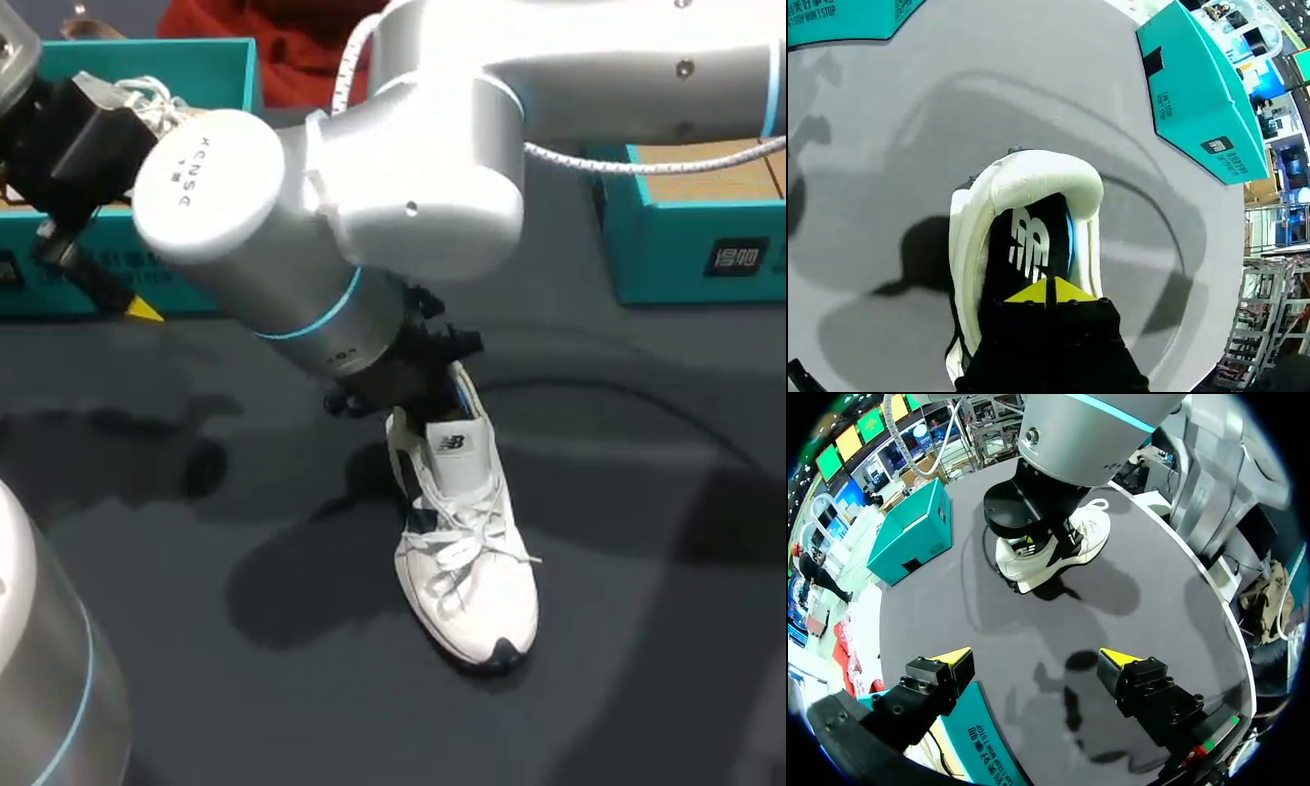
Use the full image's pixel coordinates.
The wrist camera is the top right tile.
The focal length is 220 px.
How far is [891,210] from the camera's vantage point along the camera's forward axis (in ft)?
0.48

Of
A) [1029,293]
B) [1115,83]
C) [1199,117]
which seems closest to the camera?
[1029,293]

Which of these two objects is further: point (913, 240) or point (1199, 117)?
point (1199, 117)

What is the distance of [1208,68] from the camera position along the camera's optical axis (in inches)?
8.32

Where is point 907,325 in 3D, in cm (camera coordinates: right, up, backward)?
(-12.4, -11.2, -13.5)

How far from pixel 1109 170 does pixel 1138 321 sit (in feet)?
0.69

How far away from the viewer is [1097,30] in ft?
1.00

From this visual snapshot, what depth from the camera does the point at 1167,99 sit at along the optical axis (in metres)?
0.29

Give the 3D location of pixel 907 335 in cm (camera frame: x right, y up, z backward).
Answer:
(-12.5, -12.2, -13.2)

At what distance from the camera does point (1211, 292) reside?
0.36 metres

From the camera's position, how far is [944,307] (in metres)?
0.15

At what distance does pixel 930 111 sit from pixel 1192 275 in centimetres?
46.7

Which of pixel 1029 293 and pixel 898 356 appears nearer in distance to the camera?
pixel 1029 293

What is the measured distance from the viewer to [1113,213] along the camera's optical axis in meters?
0.25

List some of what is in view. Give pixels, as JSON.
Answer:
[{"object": "tongue", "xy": [1031, 242]}]

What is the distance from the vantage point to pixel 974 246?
0.335 feet

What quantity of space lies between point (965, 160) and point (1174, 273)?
33.5 cm

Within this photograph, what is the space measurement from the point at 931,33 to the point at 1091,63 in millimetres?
223
